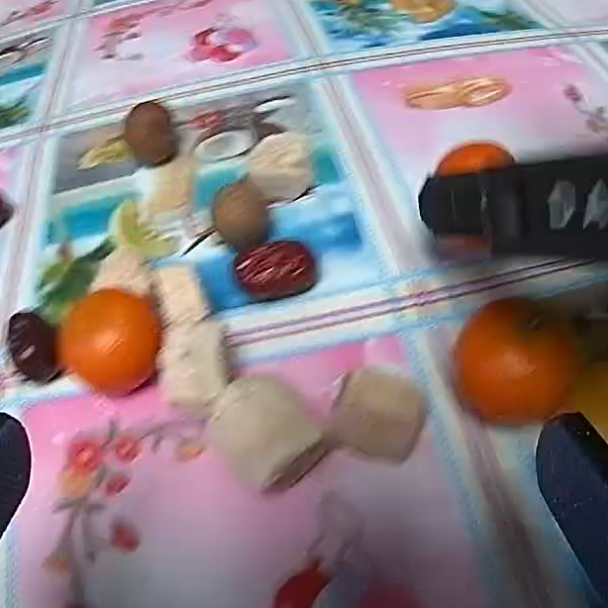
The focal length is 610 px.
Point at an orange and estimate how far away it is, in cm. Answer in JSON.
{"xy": [111, 331], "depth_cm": 16.8}
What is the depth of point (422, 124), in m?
0.258
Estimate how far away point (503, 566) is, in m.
0.130
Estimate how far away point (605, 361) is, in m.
0.167
